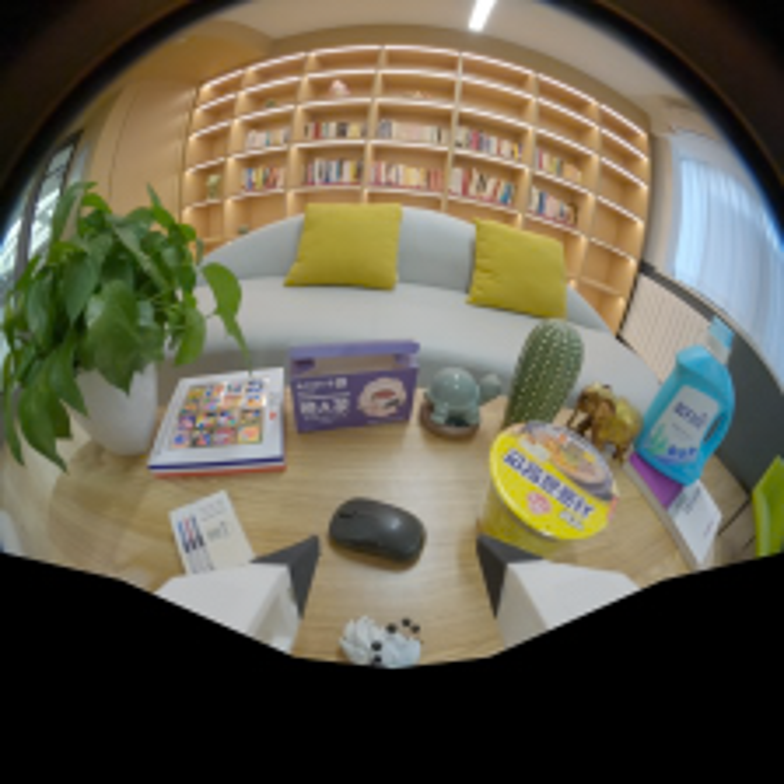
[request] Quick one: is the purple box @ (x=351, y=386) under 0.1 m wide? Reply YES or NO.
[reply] NO
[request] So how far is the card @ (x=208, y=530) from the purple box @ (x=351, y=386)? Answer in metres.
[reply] 0.236 m
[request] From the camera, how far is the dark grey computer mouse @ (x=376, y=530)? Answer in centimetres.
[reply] 26.0 cm
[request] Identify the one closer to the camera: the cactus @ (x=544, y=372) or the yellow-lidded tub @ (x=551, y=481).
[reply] The yellow-lidded tub
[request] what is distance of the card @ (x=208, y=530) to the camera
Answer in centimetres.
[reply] 23.7 cm
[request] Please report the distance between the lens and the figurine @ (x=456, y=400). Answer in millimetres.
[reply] 386 mm
